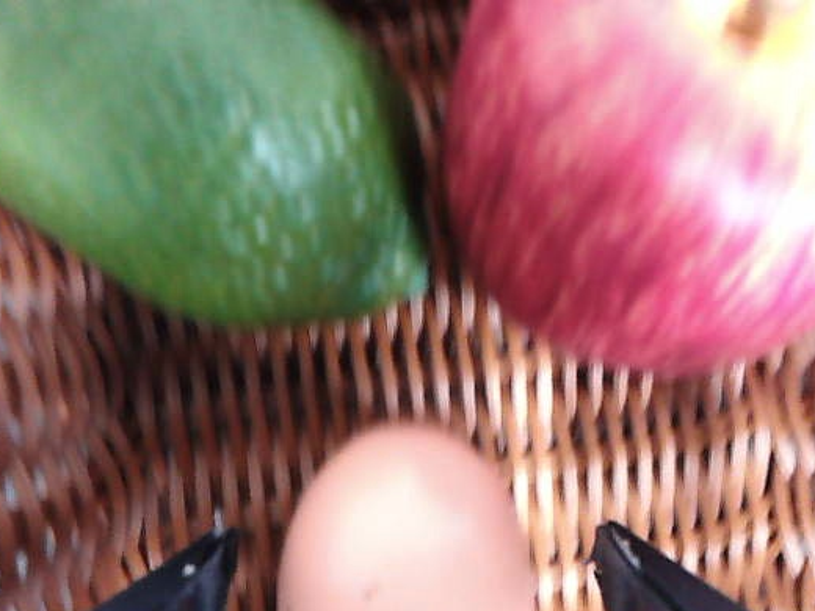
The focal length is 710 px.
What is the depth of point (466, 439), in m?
0.14
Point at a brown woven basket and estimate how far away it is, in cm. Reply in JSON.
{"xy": [86, 430], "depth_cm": 12.9}
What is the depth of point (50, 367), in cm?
12.4
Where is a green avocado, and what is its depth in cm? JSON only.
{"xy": [217, 148], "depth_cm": 8.8}
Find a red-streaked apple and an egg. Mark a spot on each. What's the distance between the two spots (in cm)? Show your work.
Red-streaked apple: at (676, 171), depth ≈ 7.4 cm
Egg: at (408, 580), depth ≈ 10.4 cm
Difference in the image plane ≈ 5.8 cm
Depth difference = 10.4 - 7.4 = 3.0 cm
Straight-line distance = sqrt(difference in the image plane^2 + depth difference^2) = sqrt(5.8^2 + 3.0^2) = 6.5 cm
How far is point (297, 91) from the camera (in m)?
0.09
